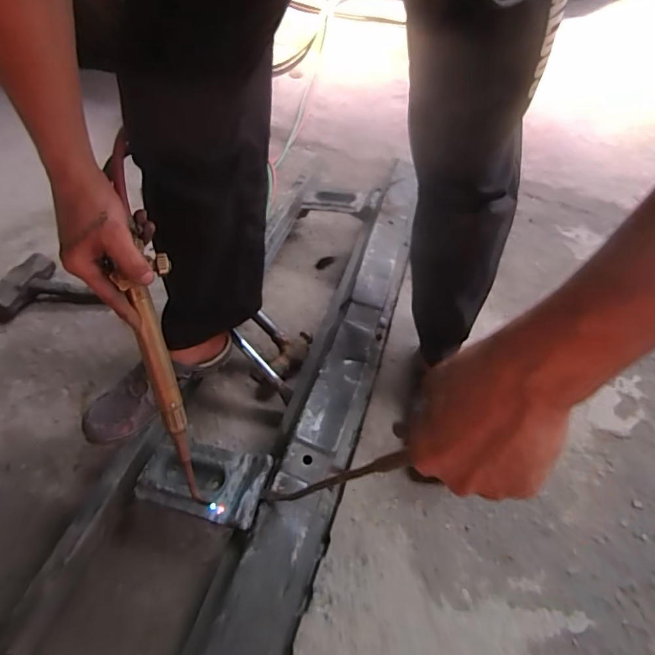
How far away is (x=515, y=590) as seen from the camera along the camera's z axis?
66.9cm

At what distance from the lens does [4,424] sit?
0.859 metres

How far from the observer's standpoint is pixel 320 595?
2.214 ft

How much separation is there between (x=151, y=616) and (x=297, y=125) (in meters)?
1.340

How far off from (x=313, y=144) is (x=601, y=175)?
847 mm

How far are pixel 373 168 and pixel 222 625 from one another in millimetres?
1139

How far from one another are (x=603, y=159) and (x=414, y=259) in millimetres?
916

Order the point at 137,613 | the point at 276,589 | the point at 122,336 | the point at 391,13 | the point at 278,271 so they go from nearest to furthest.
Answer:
the point at 276,589 → the point at 137,613 → the point at 122,336 → the point at 278,271 → the point at 391,13

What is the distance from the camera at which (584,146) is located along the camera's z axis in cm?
128.7

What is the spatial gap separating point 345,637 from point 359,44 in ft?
5.415

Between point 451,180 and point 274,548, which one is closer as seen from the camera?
point 451,180

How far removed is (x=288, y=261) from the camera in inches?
42.59

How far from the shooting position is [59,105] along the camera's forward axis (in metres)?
0.359

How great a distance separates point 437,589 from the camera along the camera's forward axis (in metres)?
0.672

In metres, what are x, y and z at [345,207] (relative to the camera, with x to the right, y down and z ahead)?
(0.041, -0.286, 1.017)

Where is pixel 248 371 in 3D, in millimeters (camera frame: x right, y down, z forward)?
(-148, 74, 882)

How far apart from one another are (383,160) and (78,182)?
1.076 metres

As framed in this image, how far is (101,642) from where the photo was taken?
647 millimetres

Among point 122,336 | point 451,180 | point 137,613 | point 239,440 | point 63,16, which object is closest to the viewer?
point 63,16

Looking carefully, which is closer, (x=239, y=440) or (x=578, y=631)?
(x=578, y=631)

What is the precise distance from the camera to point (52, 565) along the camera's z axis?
0.628 metres

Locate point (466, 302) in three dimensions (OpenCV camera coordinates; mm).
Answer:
(205, -43, 665)

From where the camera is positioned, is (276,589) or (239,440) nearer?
(276,589)
